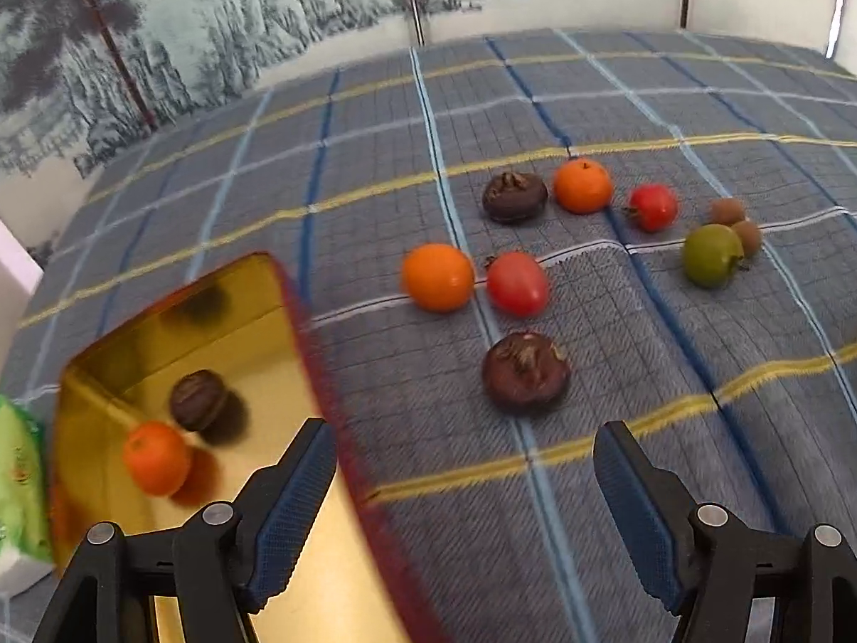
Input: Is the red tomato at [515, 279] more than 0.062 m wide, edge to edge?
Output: no
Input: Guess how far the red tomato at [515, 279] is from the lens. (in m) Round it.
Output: 0.22
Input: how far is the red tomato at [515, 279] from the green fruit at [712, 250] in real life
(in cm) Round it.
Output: 11
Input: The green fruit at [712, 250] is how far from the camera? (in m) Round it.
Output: 0.21
